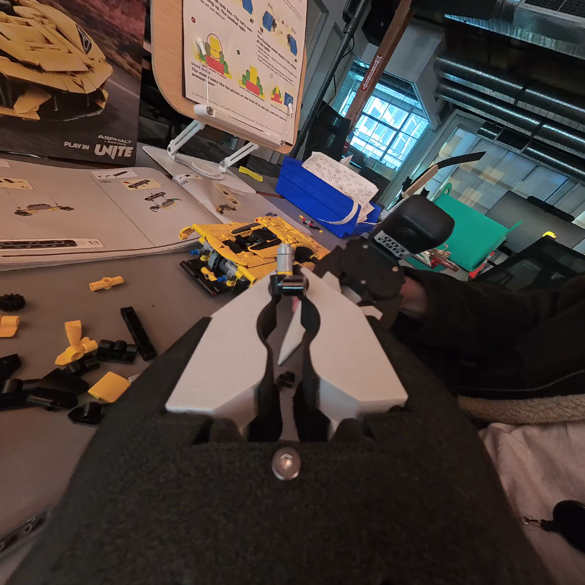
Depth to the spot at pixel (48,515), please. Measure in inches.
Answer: I'd say 4.3 inches.
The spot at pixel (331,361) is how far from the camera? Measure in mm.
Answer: I'd estimate 77 millimeters.
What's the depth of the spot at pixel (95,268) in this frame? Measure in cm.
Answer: Estimated at 23.1 centimeters.
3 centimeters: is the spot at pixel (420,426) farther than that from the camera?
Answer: yep
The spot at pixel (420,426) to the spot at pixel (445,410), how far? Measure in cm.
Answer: 0.9 centimeters
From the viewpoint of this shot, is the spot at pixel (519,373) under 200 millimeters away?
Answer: nope
